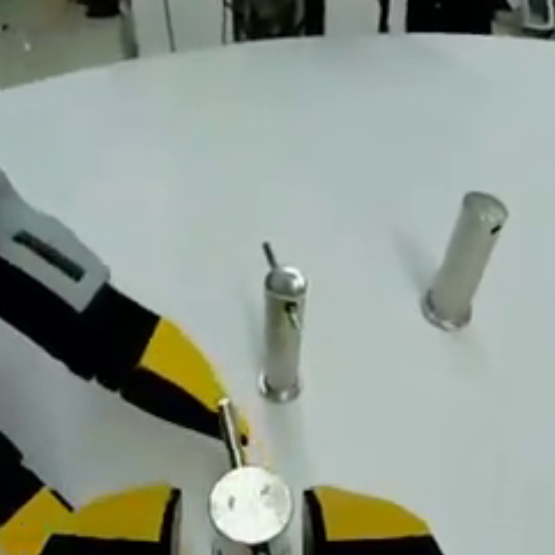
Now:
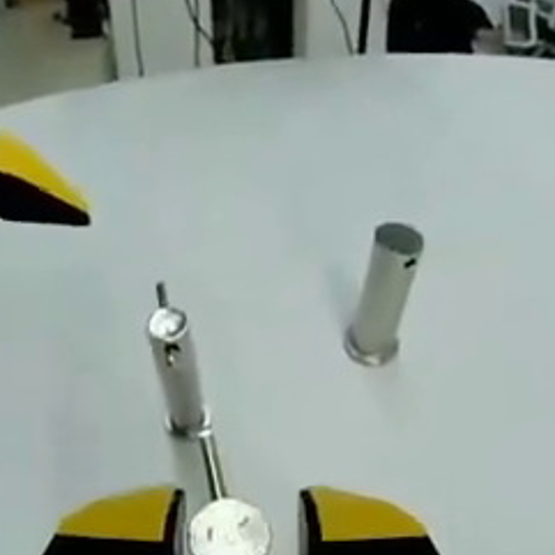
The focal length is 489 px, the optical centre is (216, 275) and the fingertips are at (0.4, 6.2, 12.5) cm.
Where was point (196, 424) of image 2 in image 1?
[290, 387]
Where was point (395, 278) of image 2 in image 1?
[479, 245]
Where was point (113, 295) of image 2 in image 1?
[183, 263]
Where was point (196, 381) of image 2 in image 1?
[298, 344]
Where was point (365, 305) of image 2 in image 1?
[446, 270]
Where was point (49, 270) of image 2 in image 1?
[113, 239]
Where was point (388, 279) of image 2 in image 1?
[471, 246]
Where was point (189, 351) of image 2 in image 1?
[301, 311]
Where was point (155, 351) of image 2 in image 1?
[269, 309]
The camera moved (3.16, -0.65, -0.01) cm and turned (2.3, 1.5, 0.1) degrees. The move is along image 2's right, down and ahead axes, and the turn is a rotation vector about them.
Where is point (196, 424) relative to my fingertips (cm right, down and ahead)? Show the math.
Match in image 1: (290, 387)
Lens distortion: small
Corrected for the turn = (290, 387) rotated by (-2.3, -1.5, -0.1) degrees = (278, 407)
Parallax in x = 278 − 196 = 82 px
Pixels from centre = 278 − 216 = 62 px
Depth = (focal length × move right − pixels from centre × move ahead) ÷ parallax = (489 × 3.16 − 62 × (-0.01)) ÷ 82 = (1545.24 − (-0.62)) ÷ 82 = 1545.86 ÷ 82 = 18.9 cm
Right of the camera ≈ -0.8 cm
Down from the camera ≈ 6.0 cm
From the fingertips = (right, down, depth) − fingertips = (-0.8, 6.0, 18.9) − (0.4, 6.2, 12.5) = (-1.2, -0.2, 6.4) cm
Between the fingers? no
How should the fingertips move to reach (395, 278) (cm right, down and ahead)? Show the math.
Match in image 1: (479, 245)
Lens distortion: too large to triangulate
Estimated depth ≈ 17.8 cm
Right of the camera ≈ 6.8 cm
Down from the camera ≈ 0.1 cm
From the fingertips = (right, down, depth) − fingertips = (6.8, 0.1, 17.8) − (0.4, 6.2, 12.5) = (6.4, -6.1, 5.3) cm
Between the fingers? no
